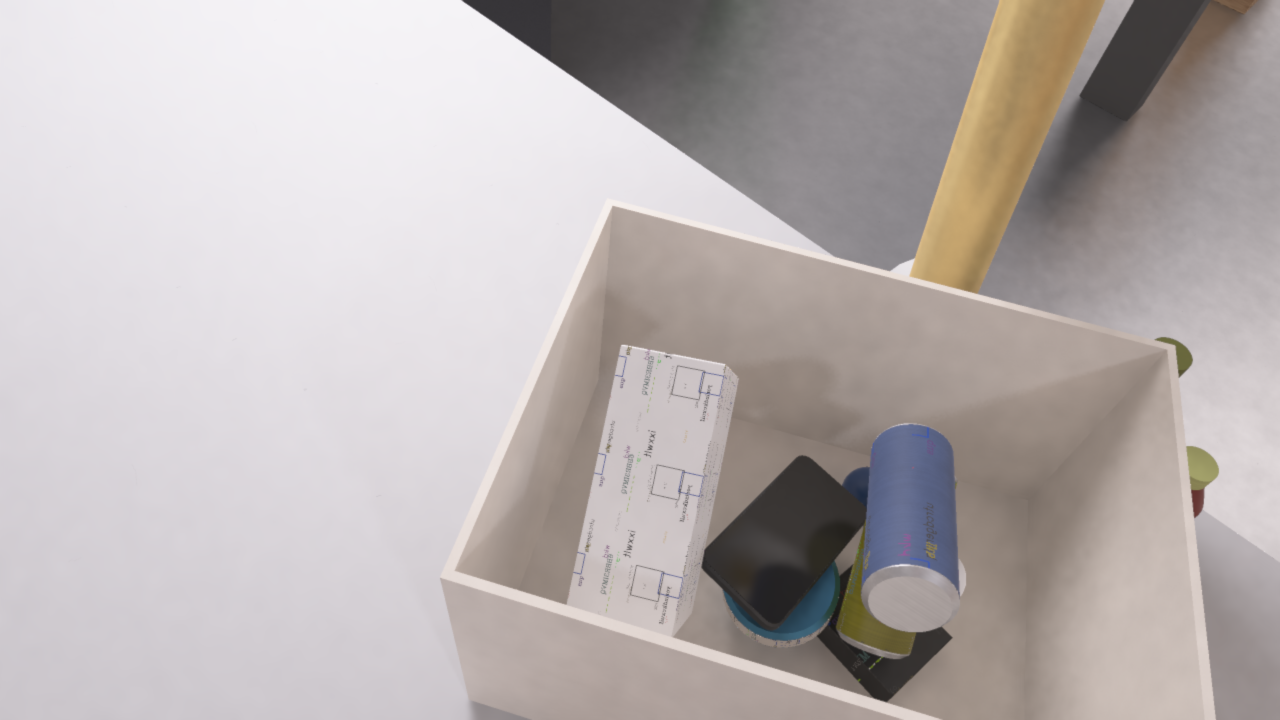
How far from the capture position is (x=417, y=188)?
94.4cm

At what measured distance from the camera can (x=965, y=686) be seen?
67.7cm

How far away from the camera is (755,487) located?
2.503 ft

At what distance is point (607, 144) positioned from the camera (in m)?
1.010

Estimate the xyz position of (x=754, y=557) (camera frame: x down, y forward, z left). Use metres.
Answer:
(0.137, 0.623, -0.079)

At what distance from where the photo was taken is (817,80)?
2196 millimetres

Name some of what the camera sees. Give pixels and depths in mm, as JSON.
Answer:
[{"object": "can", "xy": [911, 530], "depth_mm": 511}, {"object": "phone", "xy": [784, 541], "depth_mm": 641}]

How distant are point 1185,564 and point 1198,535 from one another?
0.315 metres

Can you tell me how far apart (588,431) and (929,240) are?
1.052ft

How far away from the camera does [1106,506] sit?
62.9 centimetres

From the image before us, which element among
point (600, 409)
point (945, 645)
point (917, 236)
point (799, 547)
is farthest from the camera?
point (917, 236)

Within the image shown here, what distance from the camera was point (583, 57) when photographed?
2.171 metres

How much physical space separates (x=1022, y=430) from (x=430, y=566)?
0.476m

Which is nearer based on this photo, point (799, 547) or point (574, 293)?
point (574, 293)

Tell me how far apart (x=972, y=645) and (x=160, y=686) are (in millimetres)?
597

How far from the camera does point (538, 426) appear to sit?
1.942 feet

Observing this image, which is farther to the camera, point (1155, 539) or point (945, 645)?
point (945, 645)

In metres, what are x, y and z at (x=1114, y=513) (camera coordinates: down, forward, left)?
(0.105, 0.615, -0.324)
